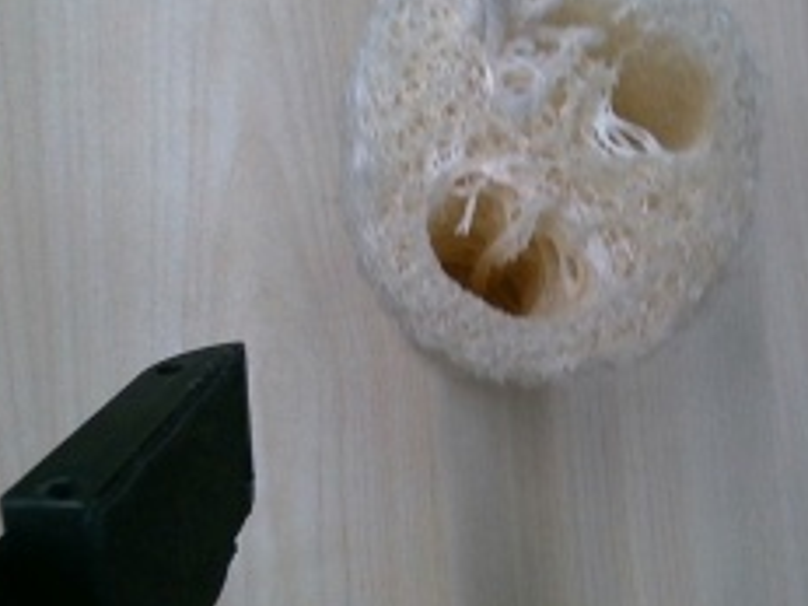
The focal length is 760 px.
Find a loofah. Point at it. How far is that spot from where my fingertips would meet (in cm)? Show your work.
Where the fingertips would meet: at (524, 373), depth ≈ 11.2 cm
Loofah: at (554, 106), depth ≈ 10.3 cm
Ahead = object depth - fingertip depth = 10.3 - 11.2 = -0.9 cm
Right of the fingertips ≈ 0.3 cm
Down from the fingertips ≈ -3.7 cm
Total distance = sqrt(ahead^2 + right^2 + down^2) = sqrt((-0.9)^2 + 0.3^2 + (-3.7)^2) = 3.8 cm
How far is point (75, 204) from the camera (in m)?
0.18
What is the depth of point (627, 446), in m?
0.18
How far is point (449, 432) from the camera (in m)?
0.18
